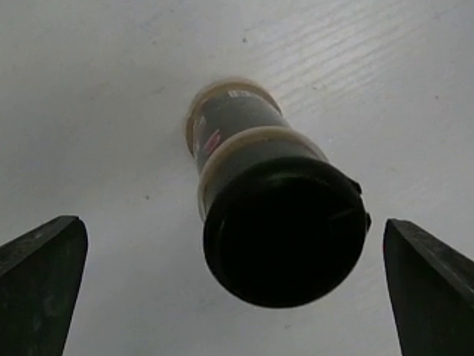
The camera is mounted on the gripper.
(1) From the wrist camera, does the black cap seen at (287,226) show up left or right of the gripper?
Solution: right
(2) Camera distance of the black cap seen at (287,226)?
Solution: around 13.8 centimeters
